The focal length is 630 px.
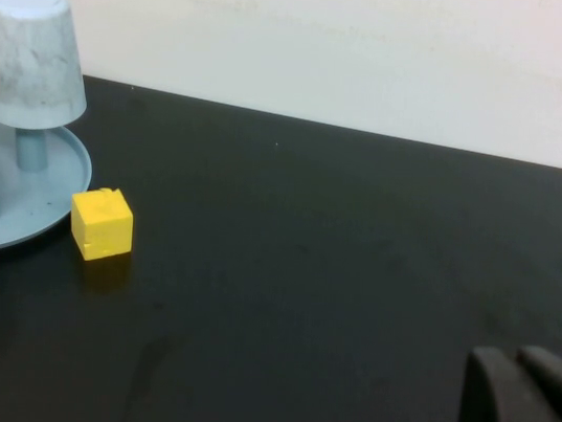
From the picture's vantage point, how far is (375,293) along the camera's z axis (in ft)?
1.608

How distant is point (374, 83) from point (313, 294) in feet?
0.850

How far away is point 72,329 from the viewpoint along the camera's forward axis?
0.405 m

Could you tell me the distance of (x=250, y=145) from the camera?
602 mm

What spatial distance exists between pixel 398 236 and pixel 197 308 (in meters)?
0.198

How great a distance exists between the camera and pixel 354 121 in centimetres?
66.5

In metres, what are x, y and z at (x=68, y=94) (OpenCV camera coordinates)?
(-0.149, -0.082, 0.440)

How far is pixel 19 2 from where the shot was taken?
401 millimetres

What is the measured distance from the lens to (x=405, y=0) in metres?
0.585

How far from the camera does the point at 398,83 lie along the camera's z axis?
2.086 feet

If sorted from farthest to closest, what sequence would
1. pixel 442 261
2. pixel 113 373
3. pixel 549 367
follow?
pixel 442 261 > pixel 113 373 > pixel 549 367

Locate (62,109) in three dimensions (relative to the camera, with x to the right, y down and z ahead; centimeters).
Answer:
(-15.4, -7.2, 44.2)

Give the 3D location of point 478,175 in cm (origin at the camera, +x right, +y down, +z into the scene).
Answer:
(19.7, -3.6, 64.6)

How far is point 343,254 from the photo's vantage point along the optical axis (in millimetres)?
515

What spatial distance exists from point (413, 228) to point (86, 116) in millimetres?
313

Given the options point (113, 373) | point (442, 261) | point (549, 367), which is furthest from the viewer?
point (442, 261)

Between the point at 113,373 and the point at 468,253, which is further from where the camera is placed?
the point at 468,253

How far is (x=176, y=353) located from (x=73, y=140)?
8.73 inches

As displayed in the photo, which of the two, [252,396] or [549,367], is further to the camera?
[252,396]

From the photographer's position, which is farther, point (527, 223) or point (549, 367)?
point (527, 223)

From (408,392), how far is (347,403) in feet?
0.149

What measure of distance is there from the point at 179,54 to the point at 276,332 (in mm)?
320

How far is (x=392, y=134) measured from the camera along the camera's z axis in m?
0.673
